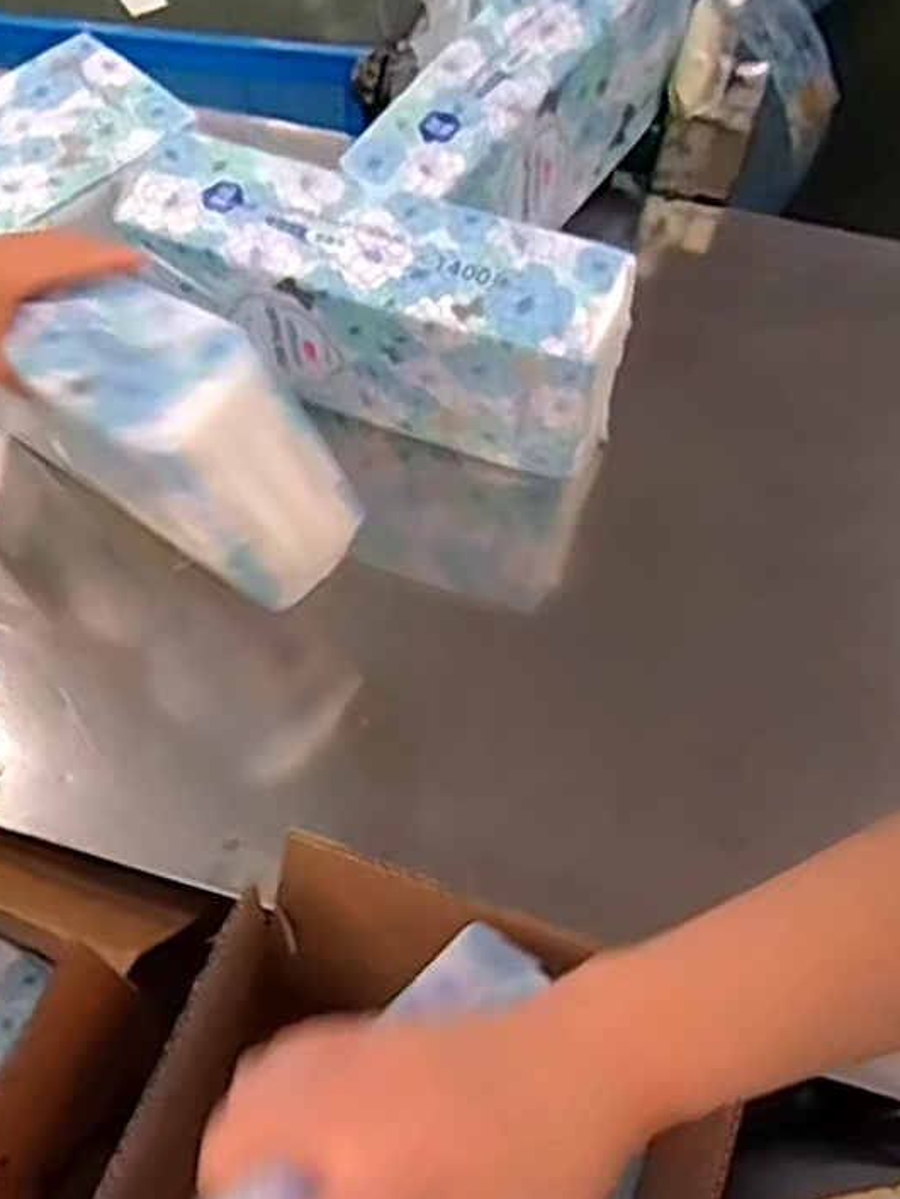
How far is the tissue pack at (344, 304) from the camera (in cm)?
79.6
